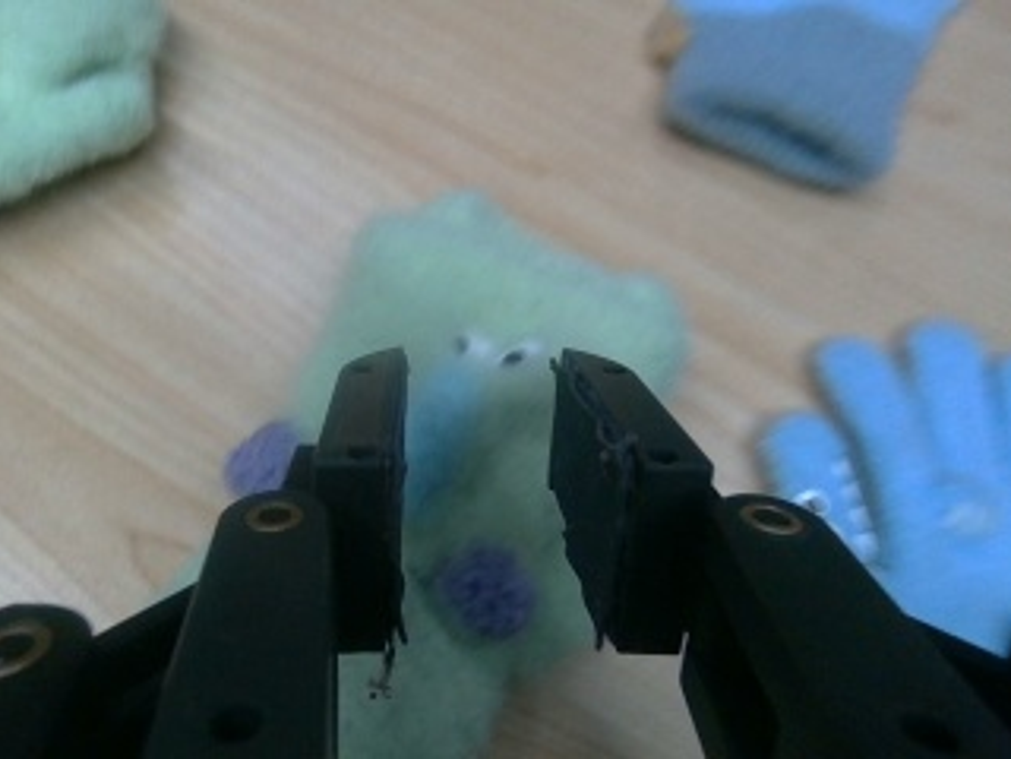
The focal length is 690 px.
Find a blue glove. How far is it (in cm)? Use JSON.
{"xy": [946, 460], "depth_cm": 14.4}
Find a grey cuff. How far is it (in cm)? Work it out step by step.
Location: (800, 77)
Endpoints: (686, 49), (899, 120)
Apparent span = sqrt((899 - 686)**2 + (120 - 49)**2) = 225 px
Physical span ~ 5.7 cm
Depth = focal length * physical span / apparent span = 690 * 5.7 / 225 = 17.5 cm
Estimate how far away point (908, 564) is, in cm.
13.3
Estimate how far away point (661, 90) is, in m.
0.196
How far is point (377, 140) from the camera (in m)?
0.180
